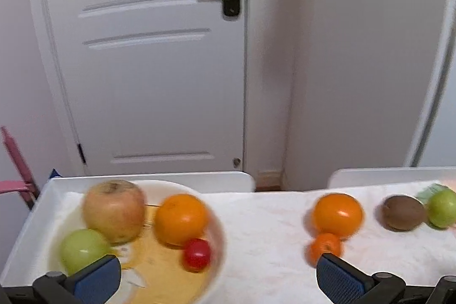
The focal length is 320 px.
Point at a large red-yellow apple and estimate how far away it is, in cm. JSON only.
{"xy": [114, 207], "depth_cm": 30.4}
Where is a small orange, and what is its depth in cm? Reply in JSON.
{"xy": [181, 218], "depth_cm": 31.8}
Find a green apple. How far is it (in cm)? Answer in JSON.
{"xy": [443, 207], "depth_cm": 32.9}
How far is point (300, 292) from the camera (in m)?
0.297
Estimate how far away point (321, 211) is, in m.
0.331
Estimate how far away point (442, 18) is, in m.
0.312
